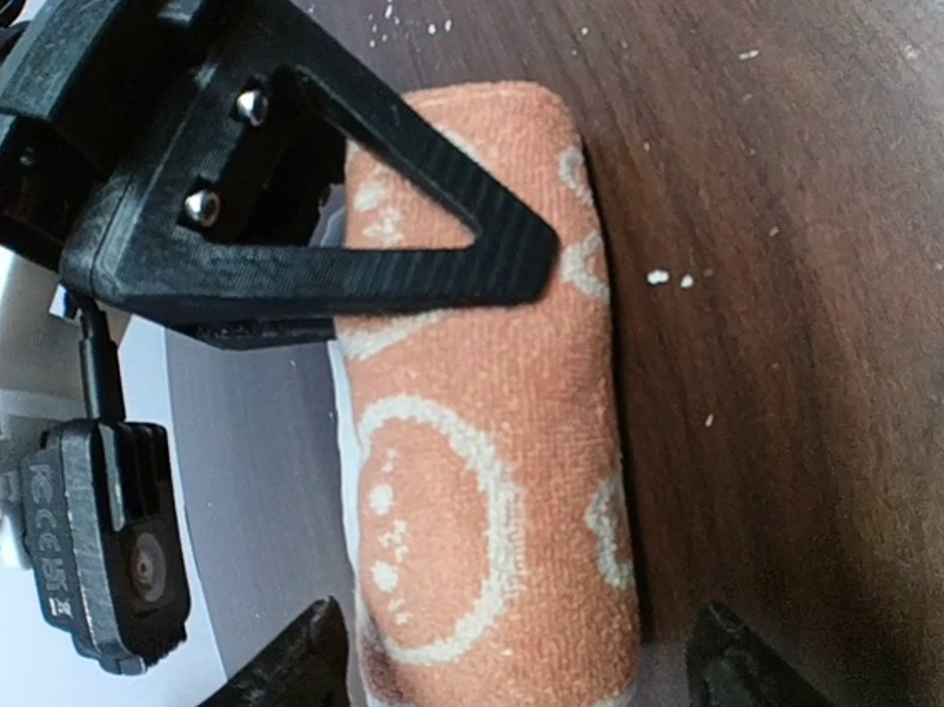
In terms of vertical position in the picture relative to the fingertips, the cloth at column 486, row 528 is further up.
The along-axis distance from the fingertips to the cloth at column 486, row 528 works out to 0.6 cm.
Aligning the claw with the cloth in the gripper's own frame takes 0.5 cm left and 2.2 cm up.
